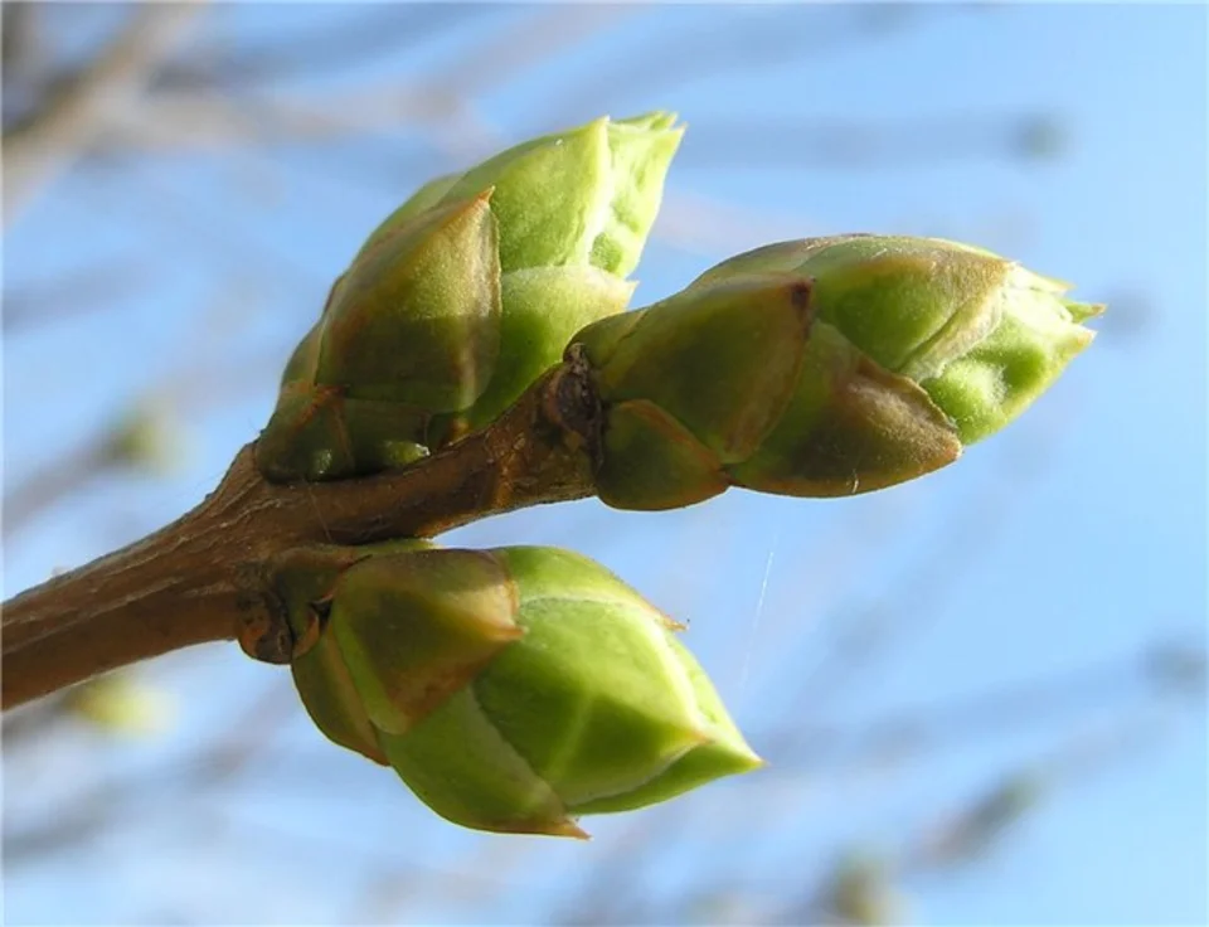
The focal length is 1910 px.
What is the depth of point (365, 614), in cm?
4.9
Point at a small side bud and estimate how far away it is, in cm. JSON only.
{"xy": [510, 687], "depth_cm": 4.8}
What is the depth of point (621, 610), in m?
0.05
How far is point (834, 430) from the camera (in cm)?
4.7
